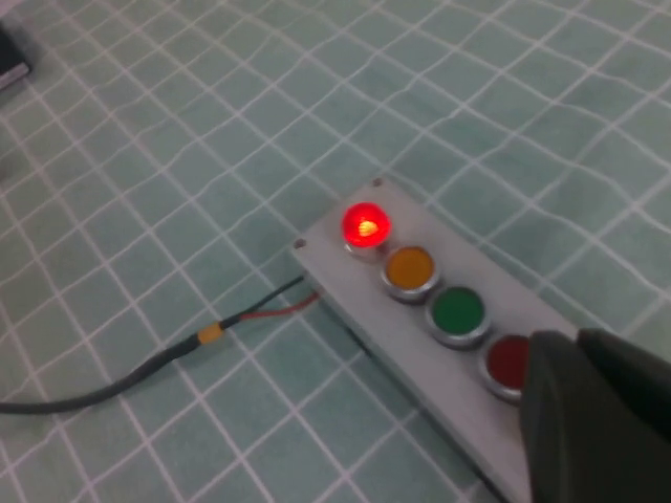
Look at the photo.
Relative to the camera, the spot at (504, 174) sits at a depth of 41 centimetres.
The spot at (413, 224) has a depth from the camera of 33 centimetres.
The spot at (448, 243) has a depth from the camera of 32 centimetres.
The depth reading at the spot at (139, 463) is 37 centimetres.
